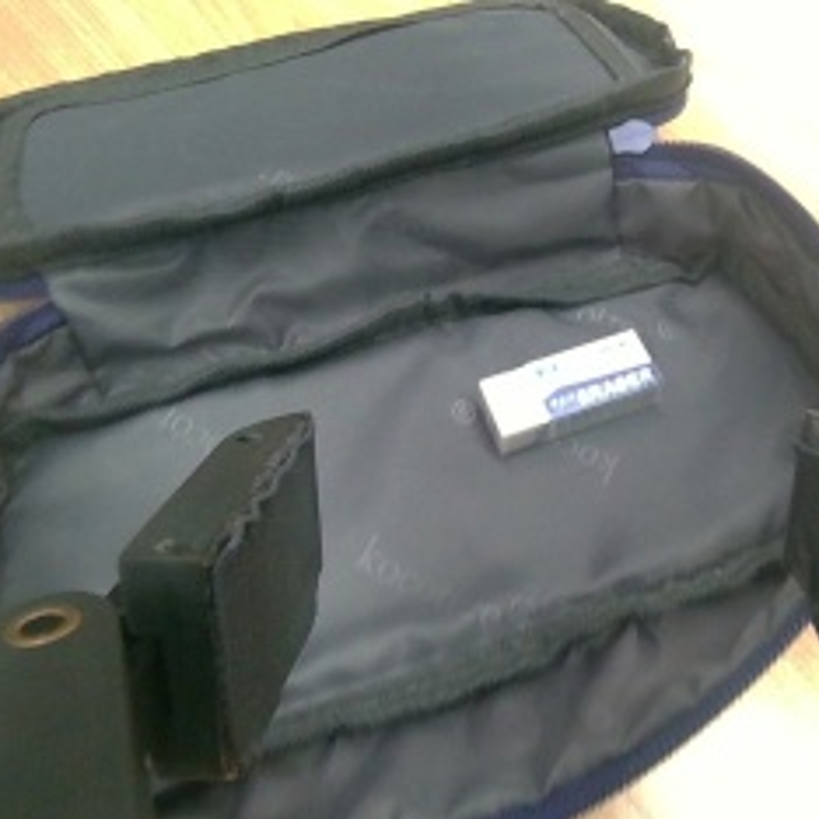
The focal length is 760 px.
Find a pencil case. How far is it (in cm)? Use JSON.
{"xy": [323, 218], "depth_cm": 20.2}
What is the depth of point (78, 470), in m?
0.184
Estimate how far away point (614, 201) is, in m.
0.216
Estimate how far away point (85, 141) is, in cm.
22.2
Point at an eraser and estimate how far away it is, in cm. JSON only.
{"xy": [575, 390], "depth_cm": 18.7}
